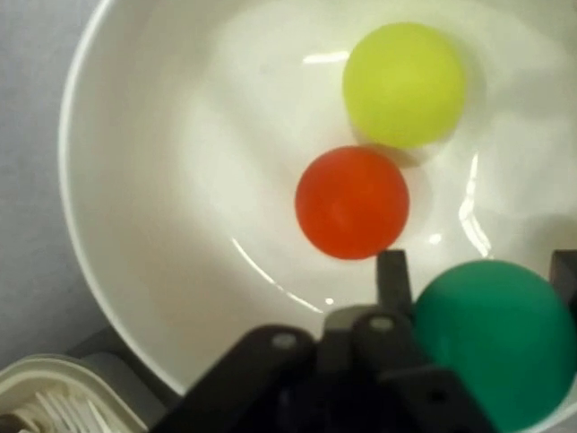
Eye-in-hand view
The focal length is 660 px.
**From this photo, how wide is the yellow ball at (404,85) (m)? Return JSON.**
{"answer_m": 0.041}

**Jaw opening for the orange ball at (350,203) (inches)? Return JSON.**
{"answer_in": 1.6}

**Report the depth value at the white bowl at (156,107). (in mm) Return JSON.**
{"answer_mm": 209}

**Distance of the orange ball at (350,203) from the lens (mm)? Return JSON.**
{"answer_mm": 224}

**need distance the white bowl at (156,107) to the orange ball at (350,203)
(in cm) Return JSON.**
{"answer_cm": 7.0}

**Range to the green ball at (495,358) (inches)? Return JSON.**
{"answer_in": 5.8}

